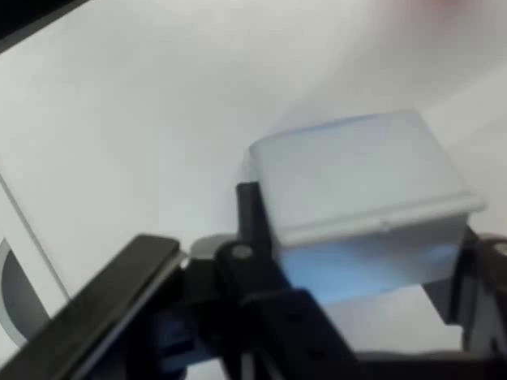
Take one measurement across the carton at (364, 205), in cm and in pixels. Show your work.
Real size ~ 4.5 cm
Endpoints: (269, 227), (466, 182)
Size in pixels = sqrt((466 - 269)**2 + (227 - 182)**2) = 202 px
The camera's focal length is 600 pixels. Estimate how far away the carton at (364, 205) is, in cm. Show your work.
Depth = focal length * real size / size in pixels = 600 * 4.5 / 202 = 13.4 cm
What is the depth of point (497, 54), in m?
0.215
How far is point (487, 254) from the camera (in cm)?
12.7
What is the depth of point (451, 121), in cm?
21.6
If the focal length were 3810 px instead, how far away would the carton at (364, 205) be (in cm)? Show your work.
Depth = focal length * real size / size in pixels = 3810 * 4.5 / 202 = 84.9 cm
